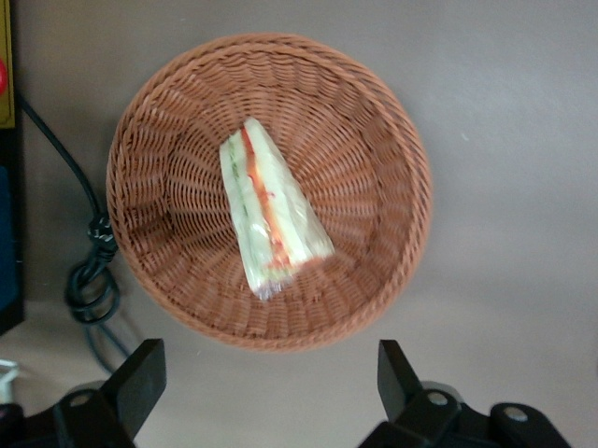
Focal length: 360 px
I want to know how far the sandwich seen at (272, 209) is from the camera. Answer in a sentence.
The sandwich seen at (272, 209) appears at a camera distance of 27.9 cm.
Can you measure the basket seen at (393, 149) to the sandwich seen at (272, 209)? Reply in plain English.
Straight-line distance, the basket seen at (393, 149) to the sandwich seen at (272, 209): 12.1 cm.
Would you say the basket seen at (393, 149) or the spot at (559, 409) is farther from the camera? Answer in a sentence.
Between the basket seen at (393, 149) and the spot at (559, 409), the greater distance from the camera belongs to the spot at (559, 409).
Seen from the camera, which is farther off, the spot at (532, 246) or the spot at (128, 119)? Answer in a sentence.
Of the two, the spot at (532, 246) and the spot at (128, 119), the farther is the spot at (532, 246).
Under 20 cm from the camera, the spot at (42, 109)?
no
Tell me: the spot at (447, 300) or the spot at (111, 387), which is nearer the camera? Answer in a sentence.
Checking the spot at (447, 300) against the spot at (111, 387), the one with less depth is the spot at (111, 387).
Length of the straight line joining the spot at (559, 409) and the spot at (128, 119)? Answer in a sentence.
The straight-line distance between the spot at (559, 409) and the spot at (128, 119) is 55.6 cm.
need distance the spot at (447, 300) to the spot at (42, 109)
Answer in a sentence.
Measured point to point, the spot at (447, 300) and the spot at (42, 109) are 45.8 cm apart.
